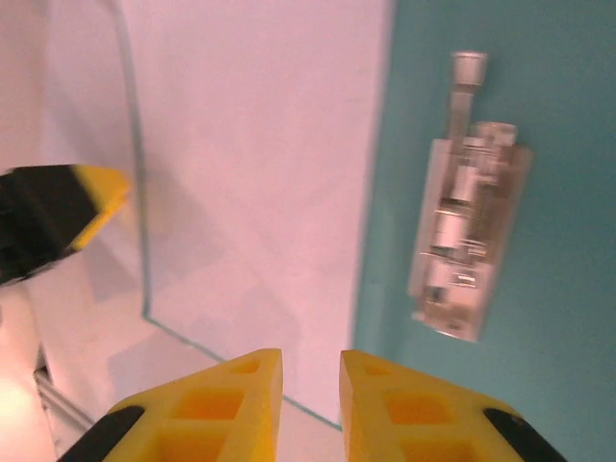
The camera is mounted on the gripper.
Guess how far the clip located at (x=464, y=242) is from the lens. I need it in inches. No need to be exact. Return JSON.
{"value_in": 7}
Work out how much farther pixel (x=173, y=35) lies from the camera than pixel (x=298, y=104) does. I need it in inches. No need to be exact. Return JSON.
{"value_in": 2}
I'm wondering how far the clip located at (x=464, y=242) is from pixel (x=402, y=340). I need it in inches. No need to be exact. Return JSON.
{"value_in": 3}
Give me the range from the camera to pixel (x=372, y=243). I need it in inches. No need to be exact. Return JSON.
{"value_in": 8}
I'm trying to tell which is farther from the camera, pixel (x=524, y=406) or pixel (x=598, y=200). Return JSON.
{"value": "pixel (x=524, y=406)"}
